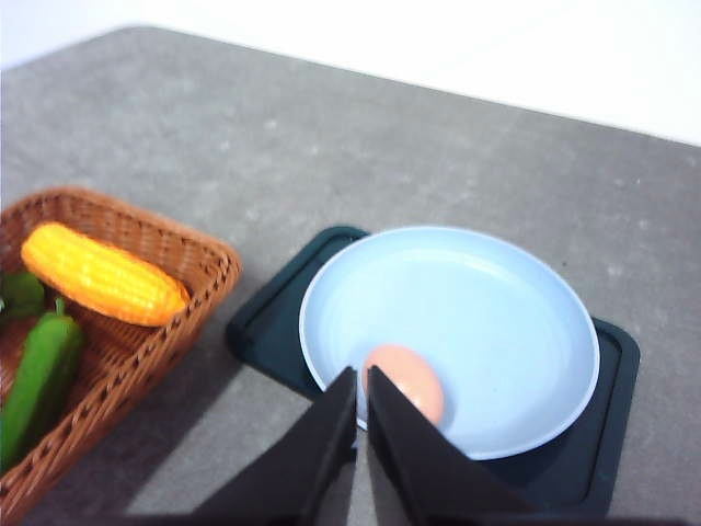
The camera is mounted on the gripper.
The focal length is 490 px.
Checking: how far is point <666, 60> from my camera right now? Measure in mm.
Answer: 557
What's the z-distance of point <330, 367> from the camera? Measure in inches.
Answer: 12.9
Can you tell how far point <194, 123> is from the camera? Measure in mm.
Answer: 605
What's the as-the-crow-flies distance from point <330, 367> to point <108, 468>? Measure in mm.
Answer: 141
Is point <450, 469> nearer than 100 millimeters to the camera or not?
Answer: Yes.
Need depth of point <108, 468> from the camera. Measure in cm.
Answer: 29.1
